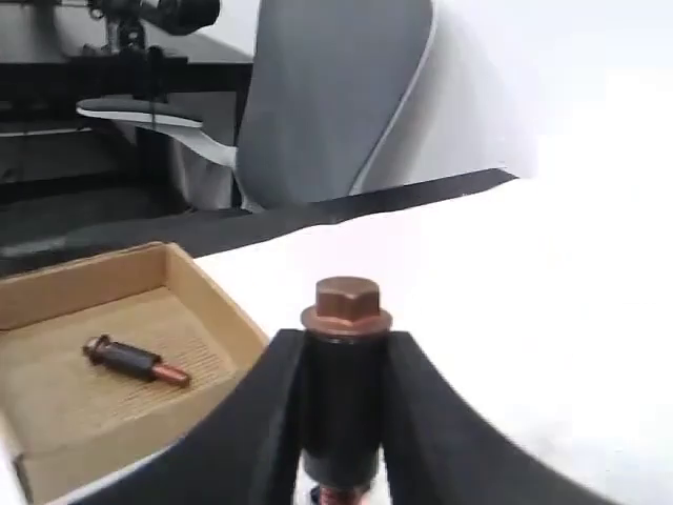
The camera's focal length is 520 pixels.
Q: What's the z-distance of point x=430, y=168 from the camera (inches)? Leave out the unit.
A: 38.5
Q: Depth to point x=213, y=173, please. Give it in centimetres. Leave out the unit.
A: 171.8
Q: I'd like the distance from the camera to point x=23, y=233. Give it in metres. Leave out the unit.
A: 1.751
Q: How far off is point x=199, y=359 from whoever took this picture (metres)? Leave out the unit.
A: 0.374
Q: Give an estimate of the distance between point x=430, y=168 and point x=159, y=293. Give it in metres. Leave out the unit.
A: 0.655
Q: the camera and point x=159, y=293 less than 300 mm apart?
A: No.
